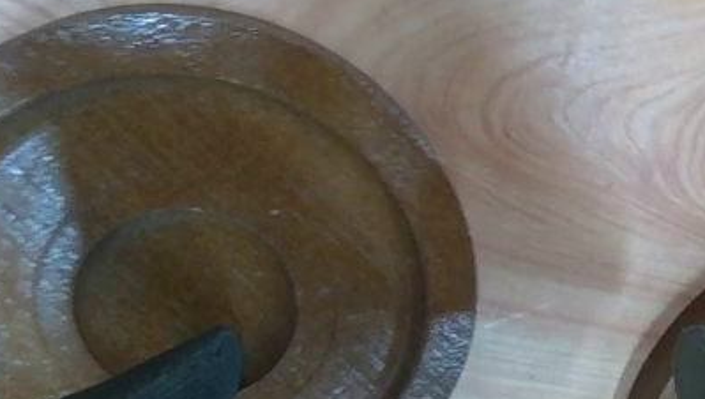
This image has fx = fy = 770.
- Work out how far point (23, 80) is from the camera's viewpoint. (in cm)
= 13.7
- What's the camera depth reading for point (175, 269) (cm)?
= 14.9
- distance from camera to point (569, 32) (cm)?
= 14.1
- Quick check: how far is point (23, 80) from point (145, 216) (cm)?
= 3.0
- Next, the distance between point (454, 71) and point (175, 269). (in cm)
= 6.4
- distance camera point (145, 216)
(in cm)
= 14.5
